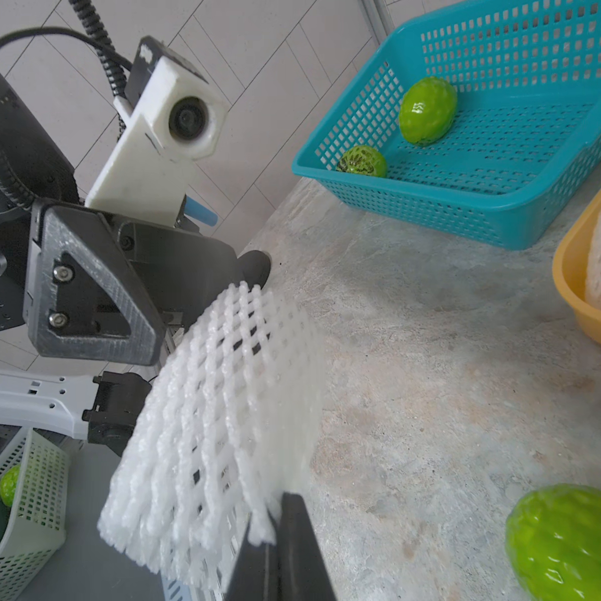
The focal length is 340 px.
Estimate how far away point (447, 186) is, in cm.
43.7
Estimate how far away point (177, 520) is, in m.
0.097
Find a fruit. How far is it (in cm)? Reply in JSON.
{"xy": [428, 107], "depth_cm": 44.4}
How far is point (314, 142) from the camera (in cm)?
51.3
